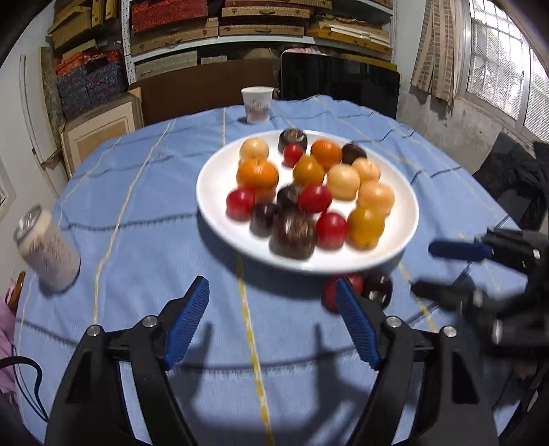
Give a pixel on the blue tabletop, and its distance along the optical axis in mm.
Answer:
[144, 240], 206 mm

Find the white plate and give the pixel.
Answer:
(220, 213)

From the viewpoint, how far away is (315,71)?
103.6 cm

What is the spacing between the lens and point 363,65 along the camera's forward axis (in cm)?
104.4

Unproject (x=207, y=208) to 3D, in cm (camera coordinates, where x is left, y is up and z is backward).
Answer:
(5.9, 1.6, -19.0)

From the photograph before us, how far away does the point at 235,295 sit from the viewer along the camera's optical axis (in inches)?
6.57

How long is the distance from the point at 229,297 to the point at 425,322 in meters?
0.179

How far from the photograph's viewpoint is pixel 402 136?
435mm

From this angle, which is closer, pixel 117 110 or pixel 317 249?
pixel 317 249

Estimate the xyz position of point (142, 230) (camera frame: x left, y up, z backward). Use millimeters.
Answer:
(152, -5, -217)

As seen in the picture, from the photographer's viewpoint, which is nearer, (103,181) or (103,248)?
(103,248)

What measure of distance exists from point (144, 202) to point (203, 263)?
0.143 m

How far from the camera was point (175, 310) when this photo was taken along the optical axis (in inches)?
3.19

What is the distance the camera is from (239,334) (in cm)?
14.3

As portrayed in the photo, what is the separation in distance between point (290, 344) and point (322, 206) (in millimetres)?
118

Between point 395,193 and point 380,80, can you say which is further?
point 380,80

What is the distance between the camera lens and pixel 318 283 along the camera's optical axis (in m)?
0.175

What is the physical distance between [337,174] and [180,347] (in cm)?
22.4

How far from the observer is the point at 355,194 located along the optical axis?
23.4cm

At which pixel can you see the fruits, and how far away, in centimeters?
(309, 196), 18.1 centimeters
